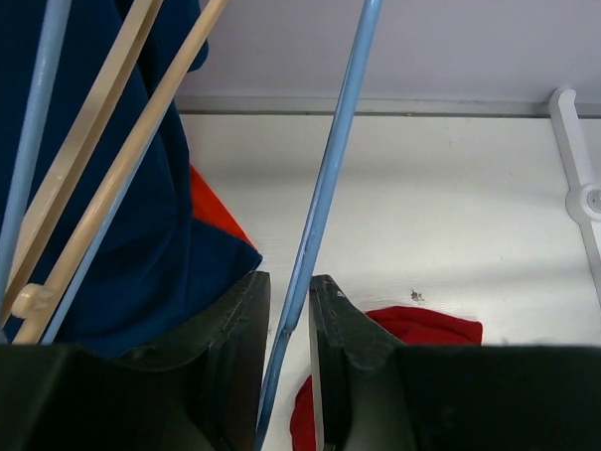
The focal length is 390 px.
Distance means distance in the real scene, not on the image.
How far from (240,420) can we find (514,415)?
0.273 ft

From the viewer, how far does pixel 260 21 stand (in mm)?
421

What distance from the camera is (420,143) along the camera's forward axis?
1.858 feet

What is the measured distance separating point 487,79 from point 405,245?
0.273m

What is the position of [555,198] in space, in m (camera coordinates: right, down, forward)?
(0.384, -0.041, 0.578)

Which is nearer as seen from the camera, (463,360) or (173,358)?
(463,360)

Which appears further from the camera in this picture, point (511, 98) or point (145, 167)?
point (511, 98)

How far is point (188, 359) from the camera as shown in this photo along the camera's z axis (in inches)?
2.52

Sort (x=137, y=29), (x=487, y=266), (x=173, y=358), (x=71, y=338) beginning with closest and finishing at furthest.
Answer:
(x=173, y=358), (x=137, y=29), (x=71, y=338), (x=487, y=266)

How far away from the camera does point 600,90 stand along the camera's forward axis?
0.616 metres

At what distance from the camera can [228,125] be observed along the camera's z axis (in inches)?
20.81

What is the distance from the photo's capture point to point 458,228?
0.540 m

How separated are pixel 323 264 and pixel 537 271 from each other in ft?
1.021

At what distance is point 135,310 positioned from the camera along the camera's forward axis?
400 millimetres

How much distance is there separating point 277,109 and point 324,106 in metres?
0.068

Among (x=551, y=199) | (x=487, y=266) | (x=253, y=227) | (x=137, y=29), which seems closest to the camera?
(x=137, y=29)

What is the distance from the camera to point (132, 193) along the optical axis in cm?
38.7

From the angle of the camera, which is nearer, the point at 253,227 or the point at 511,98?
the point at 253,227

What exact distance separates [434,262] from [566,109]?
33.2 cm

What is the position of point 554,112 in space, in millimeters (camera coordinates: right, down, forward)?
(399, -177, 605)

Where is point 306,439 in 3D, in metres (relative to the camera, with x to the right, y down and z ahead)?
(0.006, 0.227, 0.403)

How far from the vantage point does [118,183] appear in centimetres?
13.8

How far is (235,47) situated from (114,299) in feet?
1.021
